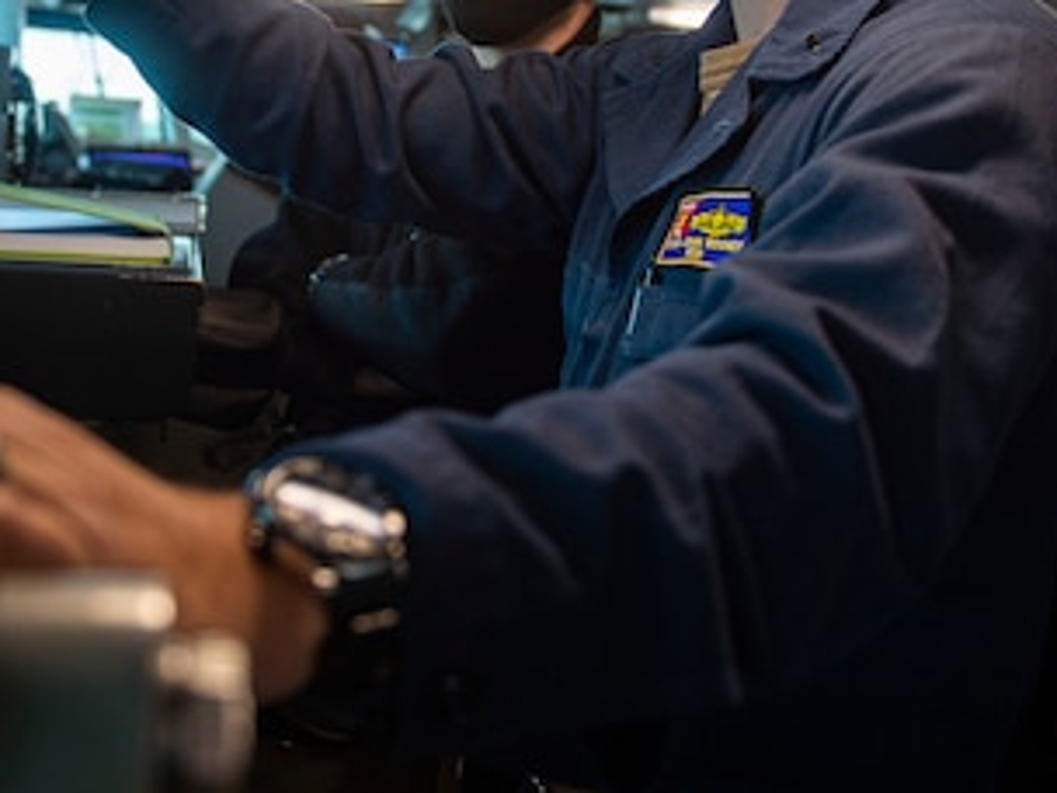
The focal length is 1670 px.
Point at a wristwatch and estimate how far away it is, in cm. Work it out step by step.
Pixel: (335, 558)
Endpoints: (297, 457), (384, 679)
Apparent size = √((384 − 297)² + (679 − 457)²) = 238 px
Physical size ≈ 6.9 cm
Depth = focal length × physical size / apparent size = 1670 × 6.9 / 238 = 48.4 cm
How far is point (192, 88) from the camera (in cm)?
89.8
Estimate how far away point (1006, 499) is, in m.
0.705
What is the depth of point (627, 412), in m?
0.521
